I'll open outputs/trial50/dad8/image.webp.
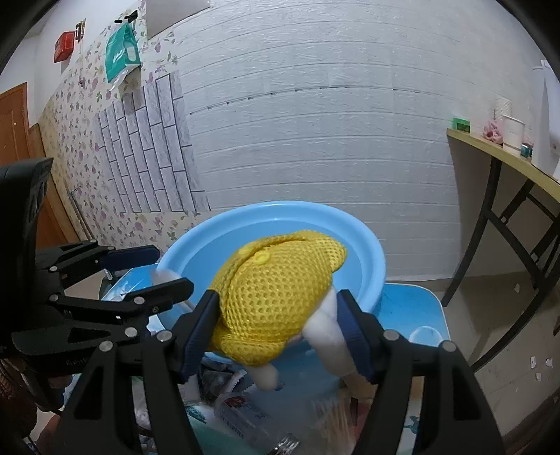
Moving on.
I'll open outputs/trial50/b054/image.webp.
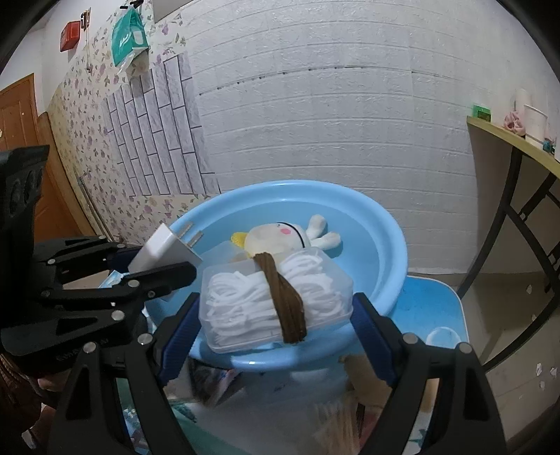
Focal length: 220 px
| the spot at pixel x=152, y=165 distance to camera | 82.9 cm |
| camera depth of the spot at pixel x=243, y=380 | 17.0 cm |
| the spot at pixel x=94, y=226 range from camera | 139.4 cm |
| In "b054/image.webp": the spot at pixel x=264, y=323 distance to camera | 9.6 cm |
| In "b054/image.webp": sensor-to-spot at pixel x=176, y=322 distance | 8.1 cm |
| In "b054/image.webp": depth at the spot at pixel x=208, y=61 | 50.1 cm |
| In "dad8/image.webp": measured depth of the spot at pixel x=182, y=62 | 51.1 cm |
